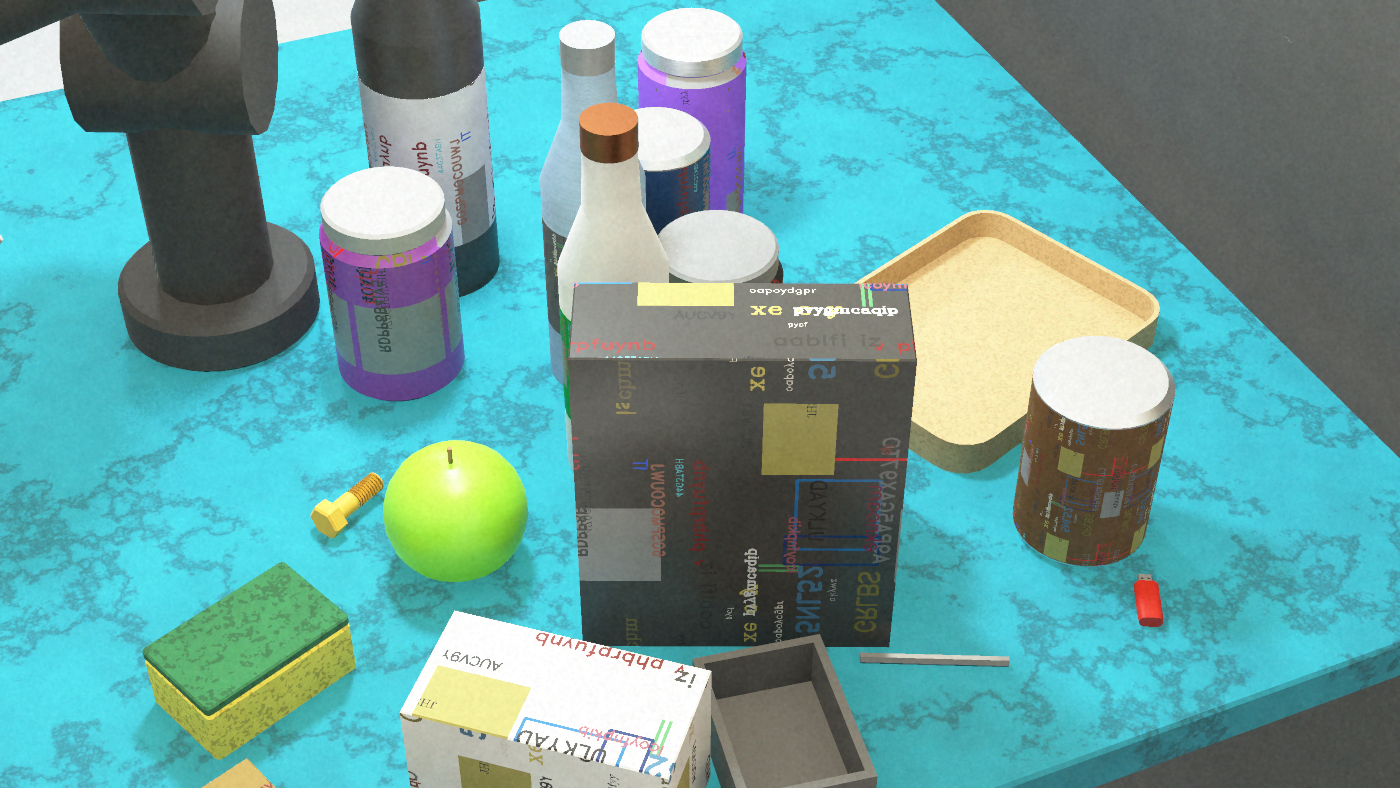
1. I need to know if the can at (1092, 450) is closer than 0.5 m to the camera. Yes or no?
no
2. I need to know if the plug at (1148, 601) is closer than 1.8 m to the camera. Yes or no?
yes
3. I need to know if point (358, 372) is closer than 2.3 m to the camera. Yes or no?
yes
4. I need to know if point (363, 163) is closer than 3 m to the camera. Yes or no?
yes
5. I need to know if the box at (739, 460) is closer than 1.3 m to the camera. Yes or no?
yes
